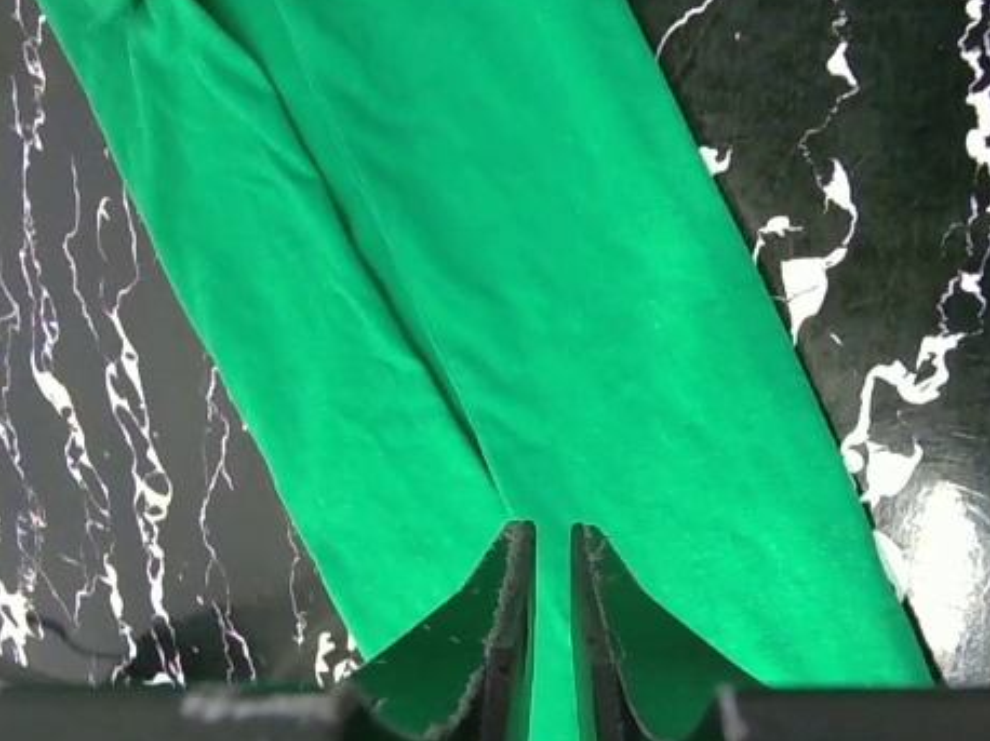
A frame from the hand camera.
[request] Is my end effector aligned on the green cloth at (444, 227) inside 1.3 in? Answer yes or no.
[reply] No
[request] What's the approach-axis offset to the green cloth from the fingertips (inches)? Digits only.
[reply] 6.3
